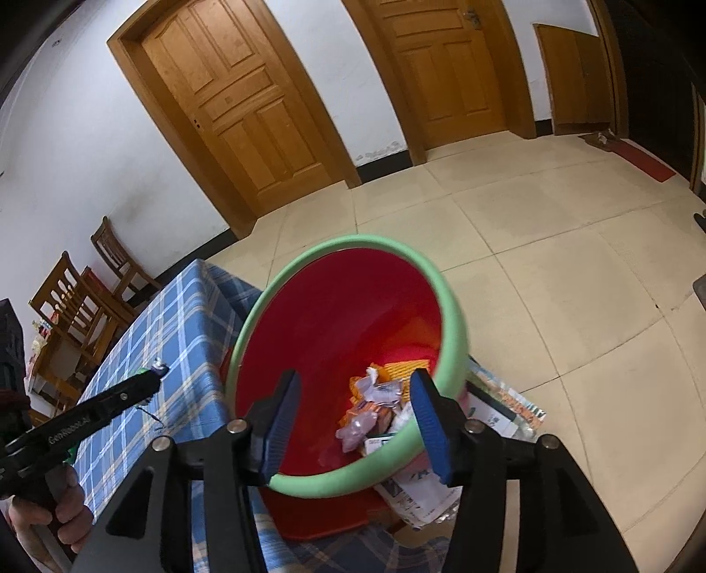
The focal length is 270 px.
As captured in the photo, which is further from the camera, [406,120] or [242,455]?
[406,120]

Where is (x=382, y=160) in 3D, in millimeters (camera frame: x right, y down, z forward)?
(181, -915, 1520)

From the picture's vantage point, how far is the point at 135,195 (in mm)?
1437

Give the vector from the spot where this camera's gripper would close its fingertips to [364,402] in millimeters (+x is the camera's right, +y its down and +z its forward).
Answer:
(15, 105, 253)

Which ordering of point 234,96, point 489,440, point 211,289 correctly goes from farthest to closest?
point 234,96
point 211,289
point 489,440

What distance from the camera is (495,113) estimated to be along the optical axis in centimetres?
141.0

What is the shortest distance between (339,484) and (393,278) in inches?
8.22

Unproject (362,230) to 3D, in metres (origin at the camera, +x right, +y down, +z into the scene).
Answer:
(0.046, -0.370, 1.293)

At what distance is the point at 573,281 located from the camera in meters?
0.670

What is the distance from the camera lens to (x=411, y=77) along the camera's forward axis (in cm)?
125.1

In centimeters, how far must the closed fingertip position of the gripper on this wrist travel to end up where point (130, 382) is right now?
16.1

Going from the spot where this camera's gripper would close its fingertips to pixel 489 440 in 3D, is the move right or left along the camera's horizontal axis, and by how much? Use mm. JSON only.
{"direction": "right", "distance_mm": 40}

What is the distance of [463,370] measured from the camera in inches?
6.56

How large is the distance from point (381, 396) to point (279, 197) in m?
1.864

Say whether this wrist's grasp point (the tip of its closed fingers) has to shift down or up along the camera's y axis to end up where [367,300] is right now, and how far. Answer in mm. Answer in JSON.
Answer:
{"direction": "up", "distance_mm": 44}

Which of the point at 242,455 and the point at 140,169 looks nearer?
the point at 242,455

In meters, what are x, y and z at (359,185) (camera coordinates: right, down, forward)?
(0.041, -0.786, 1.637)

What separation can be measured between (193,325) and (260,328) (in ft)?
0.277

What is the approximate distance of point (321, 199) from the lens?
5.650 ft

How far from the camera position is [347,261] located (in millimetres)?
296

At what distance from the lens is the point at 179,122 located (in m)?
1.212

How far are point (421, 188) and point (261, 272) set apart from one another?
994 mm

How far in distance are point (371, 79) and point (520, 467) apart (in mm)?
1703

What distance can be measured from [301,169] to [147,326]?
1.704 m

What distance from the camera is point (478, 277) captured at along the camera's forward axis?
0.846 meters

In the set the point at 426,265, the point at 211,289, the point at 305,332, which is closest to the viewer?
the point at 426,265

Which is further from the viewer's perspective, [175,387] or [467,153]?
[467,153]
